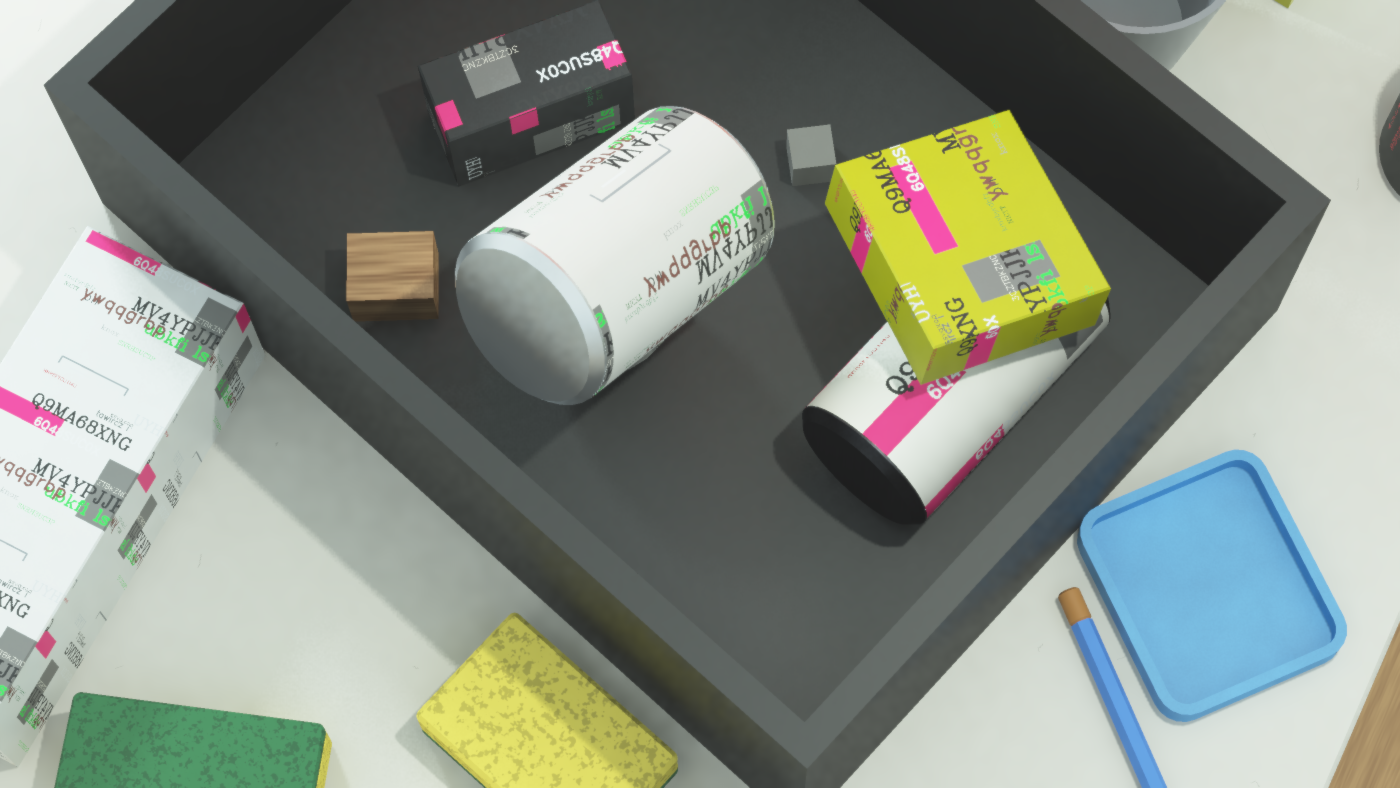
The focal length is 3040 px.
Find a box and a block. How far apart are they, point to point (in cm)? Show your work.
Box: pixel (966, 246), depth: about 117.5 cm
Block: pixel (810, 155), depth: about 128.0 cm
Gap across the image: about 7.1 cm
Depth gap = 128.0 - 117.5 = 10.5 cm
Distance = sqrt(gap across the image^2 + depth gap^2) = sqrt(7.1^2 + 10.5^2) = 12.7 cm
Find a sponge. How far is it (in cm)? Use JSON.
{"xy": [540, 720], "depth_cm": 119.7}
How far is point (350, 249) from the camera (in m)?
1.261
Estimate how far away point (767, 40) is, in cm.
131.8
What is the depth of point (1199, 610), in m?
1.233
